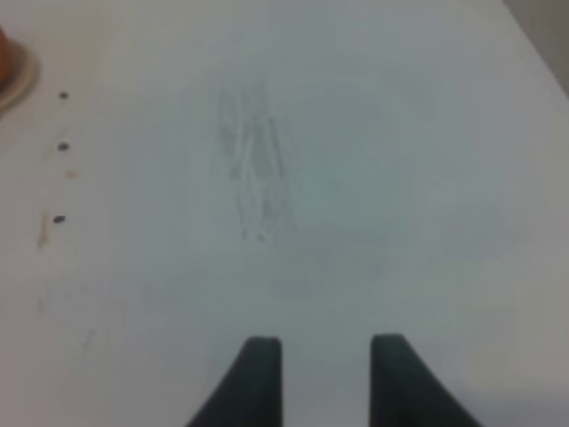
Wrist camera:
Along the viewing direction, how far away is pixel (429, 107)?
The camera is 52.5 cm from pixel (429, 107).

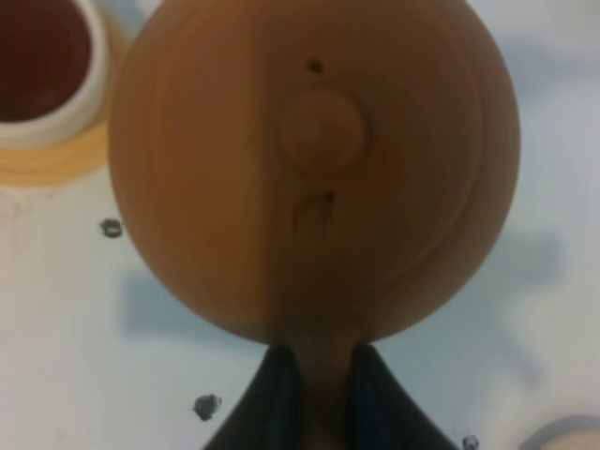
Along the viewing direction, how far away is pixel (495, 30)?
The camera is 26.7 cm from pixel (495, 30).

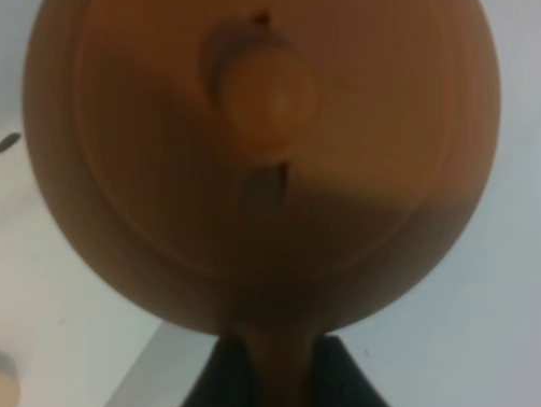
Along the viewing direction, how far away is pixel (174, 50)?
The camera is 12.6 cm from pixel (174, 50).

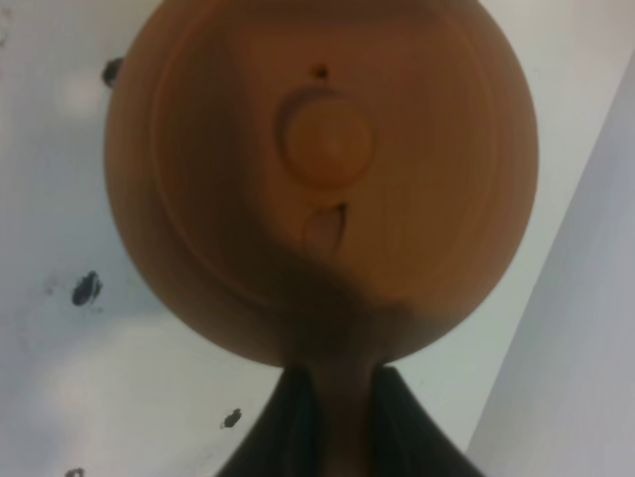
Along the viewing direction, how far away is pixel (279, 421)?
The camera is 9.3 cm from pixel (279, 421).

